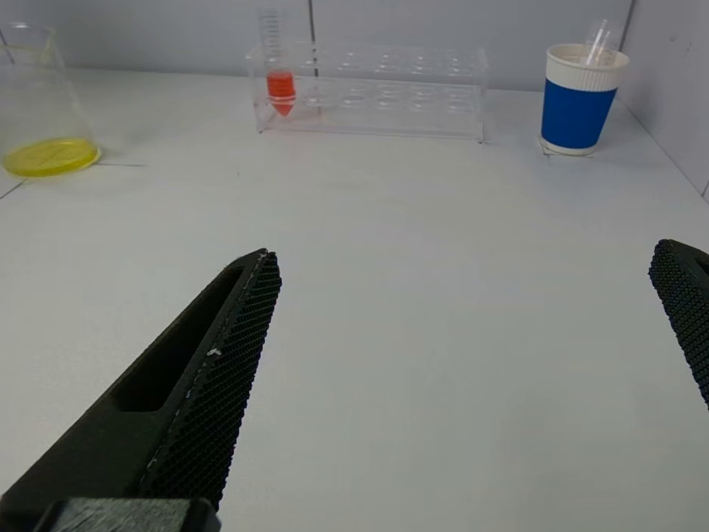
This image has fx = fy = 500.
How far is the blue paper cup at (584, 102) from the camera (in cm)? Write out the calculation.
Actual span: about 8.7 cm
Edge pixels: (580, 155), (587, 67)
Span in pixels = sqrt((587 - 580)^2 + (155 - 67)^2) = 88 px
Depth = focal length * actual span / span in pixels = 500 * 8.7 / 88 = 49.4 cm
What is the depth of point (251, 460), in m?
0.228
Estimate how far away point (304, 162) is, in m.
0.464
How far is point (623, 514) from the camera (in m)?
0.217
